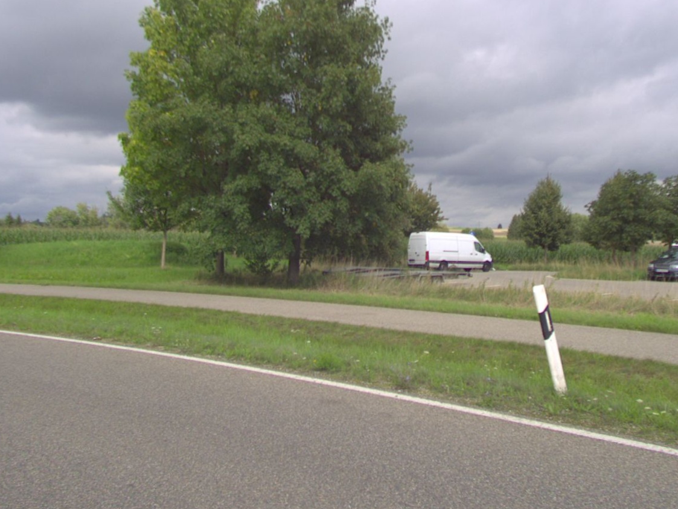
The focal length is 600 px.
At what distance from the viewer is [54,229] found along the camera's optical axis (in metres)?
50.2

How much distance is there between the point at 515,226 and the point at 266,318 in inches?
1511

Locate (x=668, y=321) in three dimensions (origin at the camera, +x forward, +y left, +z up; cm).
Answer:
(1072, -594, -117)

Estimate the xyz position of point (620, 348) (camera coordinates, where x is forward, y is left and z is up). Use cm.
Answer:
(857, -404, -131)

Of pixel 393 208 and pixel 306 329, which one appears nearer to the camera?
pixel 306 329

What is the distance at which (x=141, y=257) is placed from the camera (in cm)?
3368

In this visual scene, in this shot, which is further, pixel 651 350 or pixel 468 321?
pixel 468 321

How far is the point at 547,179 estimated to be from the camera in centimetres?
4747

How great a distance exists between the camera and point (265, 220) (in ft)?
63.1

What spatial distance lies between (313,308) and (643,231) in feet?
70.2

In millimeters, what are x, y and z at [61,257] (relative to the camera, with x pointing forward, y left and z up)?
(32160, 14583, -161)

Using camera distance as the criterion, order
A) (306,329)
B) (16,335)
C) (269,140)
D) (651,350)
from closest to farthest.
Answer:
1. (651,350)
2. (16,335)
3. (306,329)
4. (269,140)

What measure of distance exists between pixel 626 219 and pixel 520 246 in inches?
1082

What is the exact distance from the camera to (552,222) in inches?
1813

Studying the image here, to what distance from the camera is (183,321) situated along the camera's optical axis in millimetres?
12596

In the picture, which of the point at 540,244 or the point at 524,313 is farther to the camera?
the point at 540,244

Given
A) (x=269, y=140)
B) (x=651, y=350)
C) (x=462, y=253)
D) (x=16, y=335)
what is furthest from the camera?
(x=462, y=253)

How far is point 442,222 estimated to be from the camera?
46347 mm

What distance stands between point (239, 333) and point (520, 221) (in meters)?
41.0

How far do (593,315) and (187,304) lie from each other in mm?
9517

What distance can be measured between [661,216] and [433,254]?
1430cm

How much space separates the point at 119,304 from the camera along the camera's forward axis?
1501cm

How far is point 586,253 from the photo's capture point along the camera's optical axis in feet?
191
